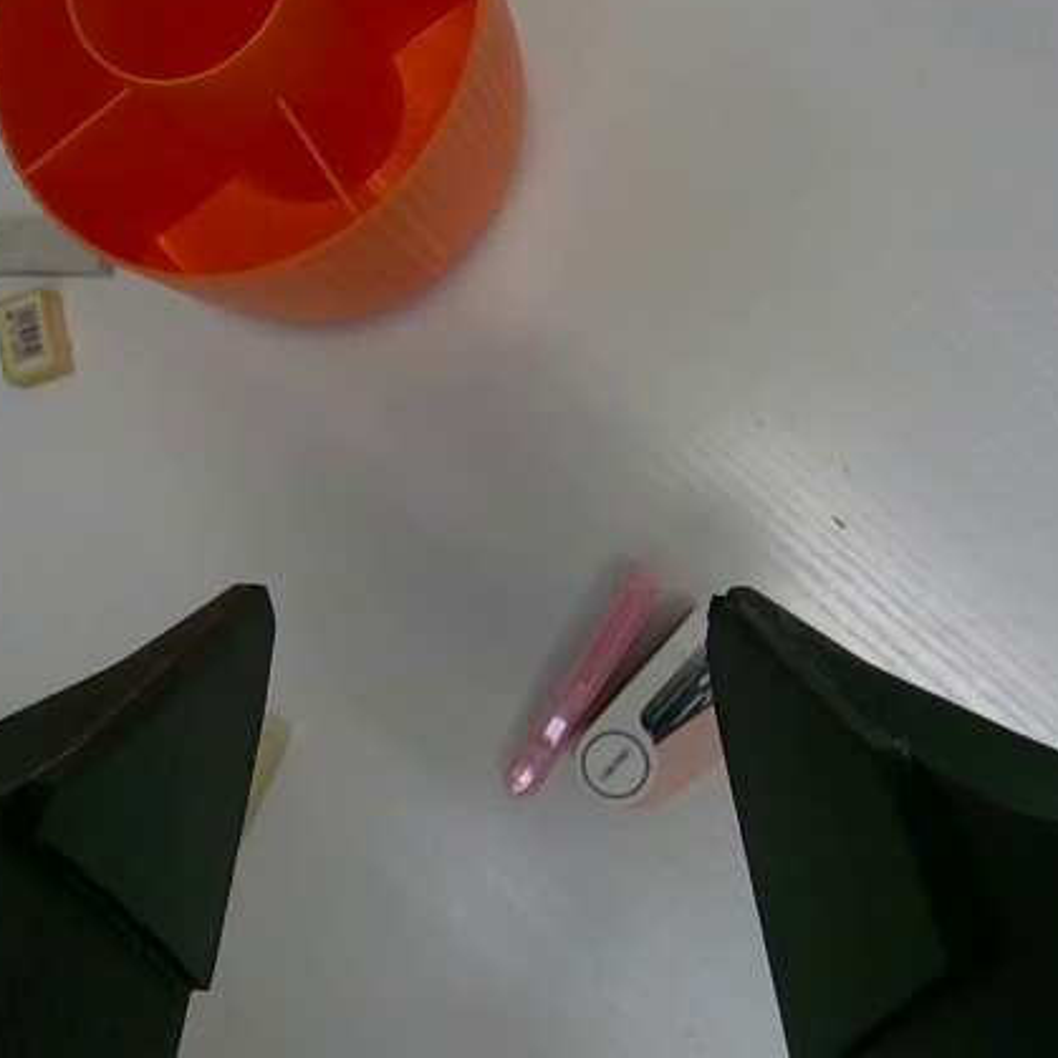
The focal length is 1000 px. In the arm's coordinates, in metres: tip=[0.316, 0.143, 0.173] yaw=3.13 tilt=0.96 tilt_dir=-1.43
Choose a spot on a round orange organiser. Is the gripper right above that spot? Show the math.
Round orange organiser: at (253, 59)
Going straight down, the gripper lands at: (611, 579)
Gap right in the image ≈ -0.076 m
Gap up in the image ≈ 0.132 m
Image right, in the arm's axes = (cos(yaw), sin(yaw)) = (cos(3.13), sin(3.13)) = (-1.000, 0.012)
Image up, in the arm's axes = (-sin(yaw), cos(yaw)) = (-0.012, -1.000)
Move = gap right × image right + gap up × image up = -0.076 × (-1.000, 0.012) + 0.132 × (-0.012, -1.000) = (0.074, -0.133) m
Target = tip + move = (0.316, 0.143) + (0.074, -0.133) = (0.390, 0.010) m
Length of the move = √(0.074² + (-0.133)²) = 0.152 m
Lined up (within 0.02 m)? 0.152 ≥ 0.02, so no
